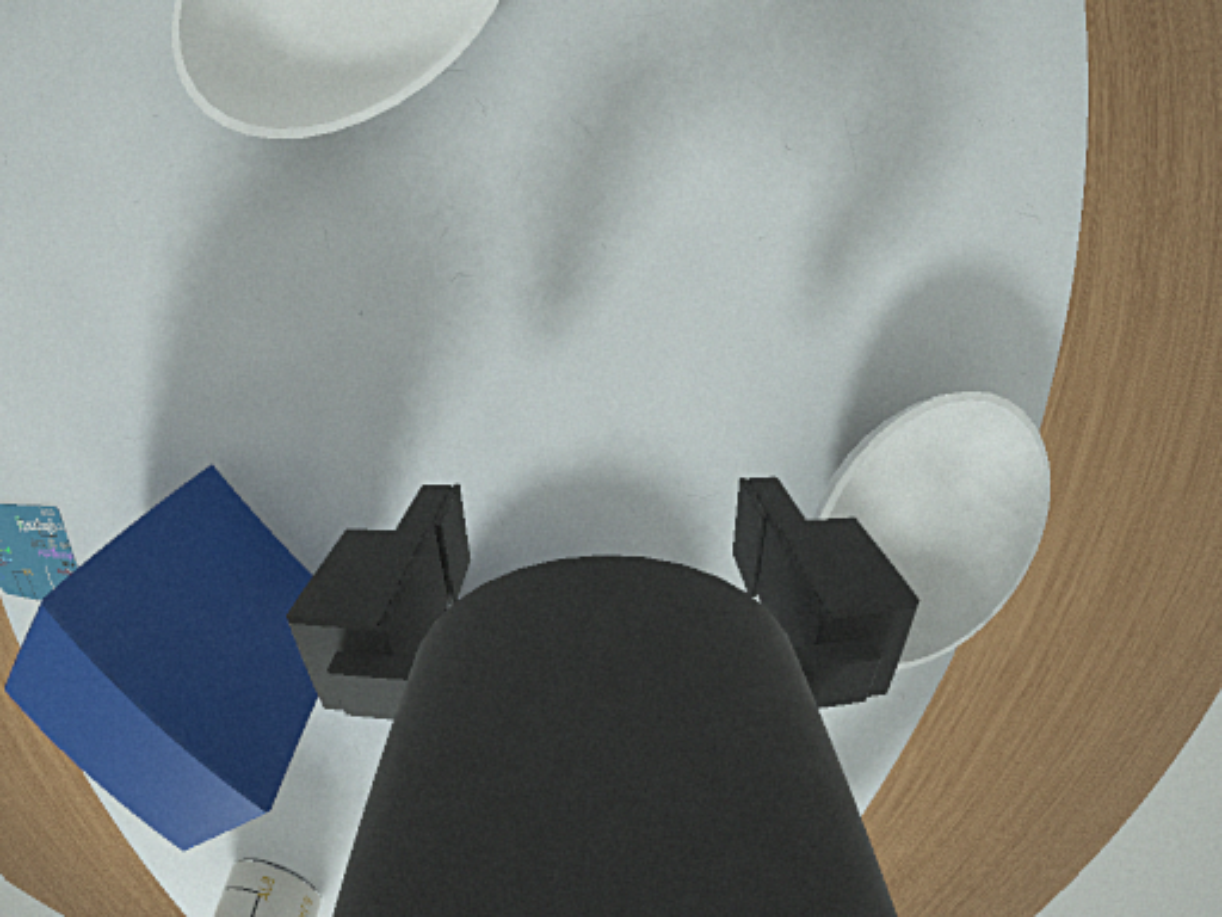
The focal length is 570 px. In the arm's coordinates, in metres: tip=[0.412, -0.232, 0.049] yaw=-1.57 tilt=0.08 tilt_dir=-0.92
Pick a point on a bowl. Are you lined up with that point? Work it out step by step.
Bowl: pixel (948, 509)
Spot straight below the gripper: (590, 464)
Error right in the picture ≈ 0.143 m
Error up in the picture ≈ -0.025 m
Picture right, in the arm's axes = (cos(yaw), sin(yaw)) = (cos(-1.57), sin(-1.57)) = (0.001, -1.000)
Picture up, in the arm's axes = (-sin(yaw), cos(yaw)) = (1.000, 0.001)
Move = error right * picture right + error up * picture up = 0.143 * (0.001, -1.000) + (-0.025) * (1.000, 0.001) = (-0.025, -0.143) m
Goal = tip + move = (0.412, -0.232) + (-0.025, -0.143) = (0.387, -0.375) m
Distance to move = sqrt((-0.025)^2 + (-0.143)^2) = 0.145 m
Lined up (within 0.02 m)? 0.145 >= 0.02, so no
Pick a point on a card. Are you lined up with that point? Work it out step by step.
Card: pixel (32, 550)
Spot straight below the gripper: (590, 464)
Error right in the picture ≈ -0.277 m
Error up in the picture ≈ -0.032 m
Picture right, in the arm's axes = (cos(yaw), sin(yaw)) = (cos(-1.57), sin(-1.57)) = (0.001, -1.000)
Picture up, in the arm's axes = (-sin(yaw), cos(yaw)) = (1.000, 0.001)
Move = error right * picture right + error up * picture up = -0.277 * (0.001, -1.000) + (-0.032) * (1.000, 0.001) = (-0.032, 0.277) m
Goal = tip + move = (0.412, -0.232) + (-0.032, 0.277) = (0.380, 0.045) m
Distance to move = sqrt((-0.032)^2 + 0.277^2) = 0.279 m
Lined up (within 0.02 m)? 0.279 >= 0.02, so no
